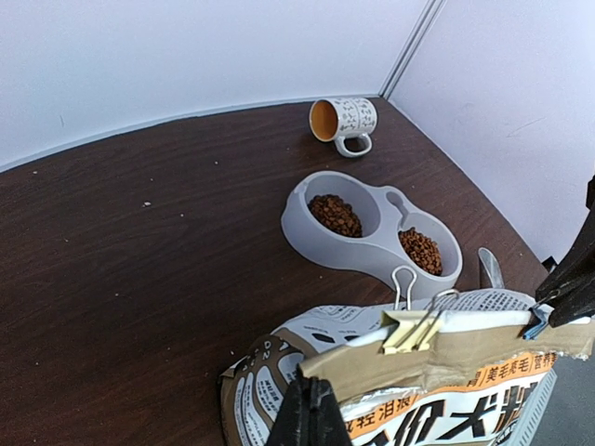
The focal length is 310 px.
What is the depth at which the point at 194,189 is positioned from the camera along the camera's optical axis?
17.68 inches

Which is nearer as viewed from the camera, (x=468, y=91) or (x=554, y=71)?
(x=554, y=71)

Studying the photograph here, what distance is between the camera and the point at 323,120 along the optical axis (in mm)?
605

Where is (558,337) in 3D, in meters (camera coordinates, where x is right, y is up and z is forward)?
(0.165, -0.068, 0.150)

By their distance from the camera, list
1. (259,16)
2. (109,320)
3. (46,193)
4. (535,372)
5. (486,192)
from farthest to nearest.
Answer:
(486,192) → (259,16) → (46,193) → (109,320) → (535,372)

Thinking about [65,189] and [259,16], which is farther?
[259,16]

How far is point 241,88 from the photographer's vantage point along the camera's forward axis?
1.969ft

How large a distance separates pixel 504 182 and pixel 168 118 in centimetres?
83.2

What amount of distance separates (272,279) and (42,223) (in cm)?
33.9

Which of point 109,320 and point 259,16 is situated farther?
point 259,16

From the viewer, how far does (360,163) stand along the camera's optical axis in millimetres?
618

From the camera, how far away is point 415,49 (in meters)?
0.79

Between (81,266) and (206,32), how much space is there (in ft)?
1.40

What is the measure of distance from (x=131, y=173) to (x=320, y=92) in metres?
0.53

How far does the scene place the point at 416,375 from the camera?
0.12 m

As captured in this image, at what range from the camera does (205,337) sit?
0.33 metres

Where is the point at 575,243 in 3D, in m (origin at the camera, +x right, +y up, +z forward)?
(0.157, -0.006, 0.135)

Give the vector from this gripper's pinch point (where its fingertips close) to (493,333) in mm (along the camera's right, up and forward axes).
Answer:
(92, 3, 39)

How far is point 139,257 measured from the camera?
358mm

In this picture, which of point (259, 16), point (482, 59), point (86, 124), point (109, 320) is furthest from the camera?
point (482, 59)

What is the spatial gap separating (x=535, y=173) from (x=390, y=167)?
416mm

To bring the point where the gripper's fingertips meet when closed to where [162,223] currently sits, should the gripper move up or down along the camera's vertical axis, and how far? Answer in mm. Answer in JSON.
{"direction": "up", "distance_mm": 66}

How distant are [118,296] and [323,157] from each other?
43.4 cm

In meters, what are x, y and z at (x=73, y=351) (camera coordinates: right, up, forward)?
(-0.255, -0.131, 0.262)

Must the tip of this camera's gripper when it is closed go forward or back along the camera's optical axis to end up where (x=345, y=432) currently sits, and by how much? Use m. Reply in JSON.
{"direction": "back", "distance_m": 0.030}

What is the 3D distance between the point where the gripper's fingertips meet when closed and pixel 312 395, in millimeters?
14

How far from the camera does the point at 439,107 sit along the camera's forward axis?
2.666 ft
